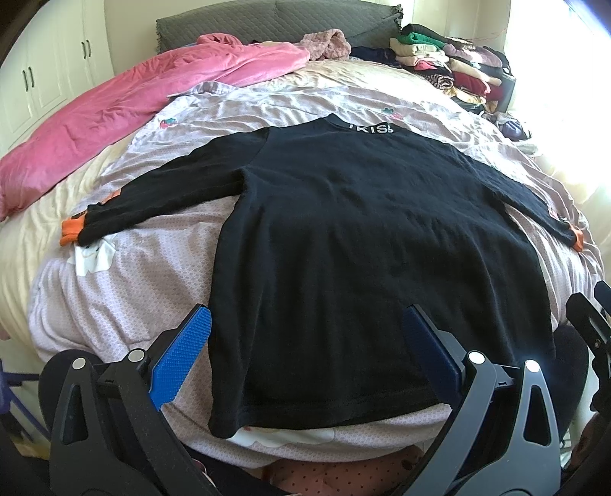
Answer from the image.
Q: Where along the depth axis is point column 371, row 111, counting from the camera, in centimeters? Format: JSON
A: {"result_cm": 47.5}
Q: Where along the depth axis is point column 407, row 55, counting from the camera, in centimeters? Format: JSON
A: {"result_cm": 123.9}
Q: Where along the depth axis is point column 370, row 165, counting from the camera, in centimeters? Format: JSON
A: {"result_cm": 32.4}
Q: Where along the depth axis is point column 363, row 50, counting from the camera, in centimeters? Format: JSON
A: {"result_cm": 137.8}
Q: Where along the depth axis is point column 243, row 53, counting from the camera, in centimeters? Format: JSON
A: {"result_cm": 73.7}
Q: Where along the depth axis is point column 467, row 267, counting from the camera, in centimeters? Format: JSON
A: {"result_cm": 20.8}
